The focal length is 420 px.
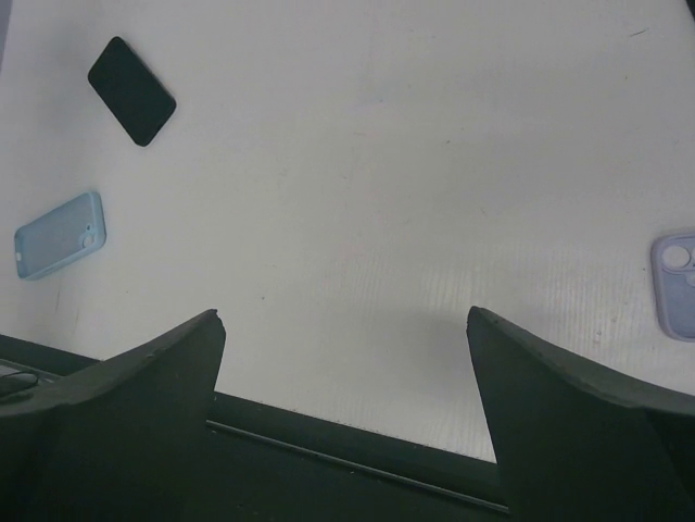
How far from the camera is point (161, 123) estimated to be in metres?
0.49

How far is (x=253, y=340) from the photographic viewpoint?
0.42 m

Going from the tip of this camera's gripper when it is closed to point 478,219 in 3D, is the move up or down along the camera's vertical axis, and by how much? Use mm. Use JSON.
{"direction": "up", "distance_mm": 57}

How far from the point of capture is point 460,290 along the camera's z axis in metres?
0.35

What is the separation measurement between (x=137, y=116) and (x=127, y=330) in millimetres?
252

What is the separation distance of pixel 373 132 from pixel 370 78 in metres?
0.05

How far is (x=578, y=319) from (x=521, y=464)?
25.2cm

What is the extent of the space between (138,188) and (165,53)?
0.544 feet

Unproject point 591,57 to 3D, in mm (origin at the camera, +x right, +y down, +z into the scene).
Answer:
(194, -167, 334)

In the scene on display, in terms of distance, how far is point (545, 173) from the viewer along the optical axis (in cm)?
33.8

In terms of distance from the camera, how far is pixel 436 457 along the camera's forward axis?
0.35 metres

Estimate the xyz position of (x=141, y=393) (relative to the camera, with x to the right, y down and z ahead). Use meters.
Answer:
(-0.045, 0.027, 0.090)

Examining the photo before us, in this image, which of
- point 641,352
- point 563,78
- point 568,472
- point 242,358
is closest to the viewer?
point 568,472

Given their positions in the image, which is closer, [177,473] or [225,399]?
[177,473]

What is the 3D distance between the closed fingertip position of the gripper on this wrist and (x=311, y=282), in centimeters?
25.6

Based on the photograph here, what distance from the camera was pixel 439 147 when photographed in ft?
1.22

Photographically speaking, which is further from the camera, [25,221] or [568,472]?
[25,221]

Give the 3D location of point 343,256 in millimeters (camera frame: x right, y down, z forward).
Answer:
(-5, -10, 393)

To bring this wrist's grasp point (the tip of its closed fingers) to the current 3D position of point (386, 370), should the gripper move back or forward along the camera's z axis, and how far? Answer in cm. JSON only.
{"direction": "forward", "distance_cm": 21.9}

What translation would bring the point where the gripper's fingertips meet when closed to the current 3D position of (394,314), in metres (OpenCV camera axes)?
(0.042, 0.024, 0.221)

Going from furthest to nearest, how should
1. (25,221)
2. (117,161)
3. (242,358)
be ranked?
1. (25,221)
2. (117,161)
3. (242,358)

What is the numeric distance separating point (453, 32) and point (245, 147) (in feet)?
0.76

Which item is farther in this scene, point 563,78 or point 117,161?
point 117,161

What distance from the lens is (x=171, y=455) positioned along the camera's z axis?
0.10 metres

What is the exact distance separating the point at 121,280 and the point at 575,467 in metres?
0.52

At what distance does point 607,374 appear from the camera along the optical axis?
0.09m

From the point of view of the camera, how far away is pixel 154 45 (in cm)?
51.2
